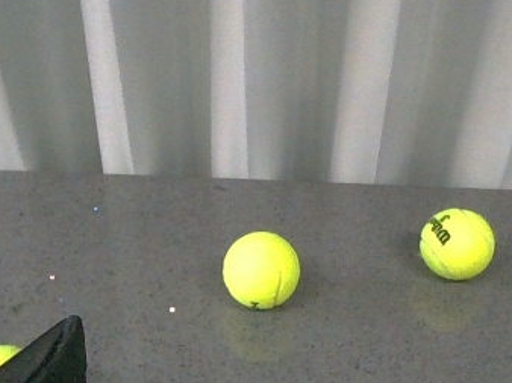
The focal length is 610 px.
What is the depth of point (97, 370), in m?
0.47
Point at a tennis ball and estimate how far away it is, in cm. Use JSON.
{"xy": [261, 267], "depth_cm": 50.7}
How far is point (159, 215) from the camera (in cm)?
66.9
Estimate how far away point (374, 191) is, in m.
0.74
